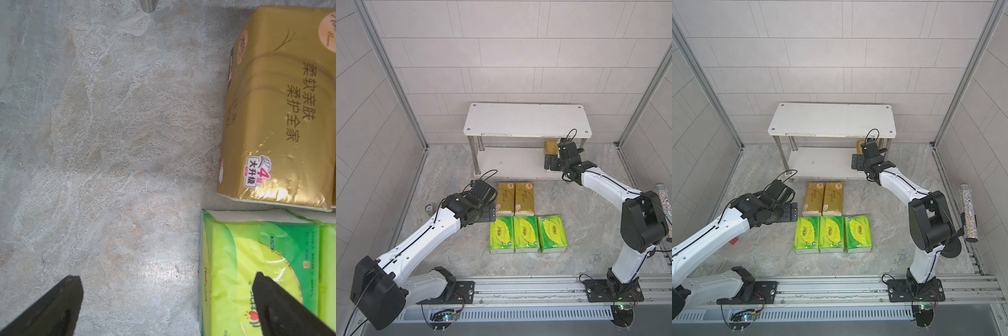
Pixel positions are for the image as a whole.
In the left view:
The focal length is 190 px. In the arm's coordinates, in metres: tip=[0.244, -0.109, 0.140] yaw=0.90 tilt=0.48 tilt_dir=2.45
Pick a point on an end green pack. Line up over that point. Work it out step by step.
End green pack: at (232, 262)
Spot straight below the gripper: (168, 220)
Error right in the image: about 0.053 m
Error up in the image: about -0.019 m
Image right, in the arm's axes = (cos(yaw), sin(yaw)) = (cos(0.90), sin(0.90)) = (0.622, 0.783)
Image up, in the arm's axes = (-sin(yaw), cos(yaw)) = (-0.783, 0.622)
Move = error right * image right + error up * image up = 0.053 * (0.622, 0.783) + (-0.019) * (-0.783, 0.622) = (0.048, 0.030) m
Goal = tip + move = (0.244, -0.109) + (0.048, 0.030) = (0.292, -0.079) m
Distance to move = sqrt(0.048^2 + 0.030^2) = 0.057 m
Lined up before the move (within 0.02 m)? 0.057 >= 0.02, so no
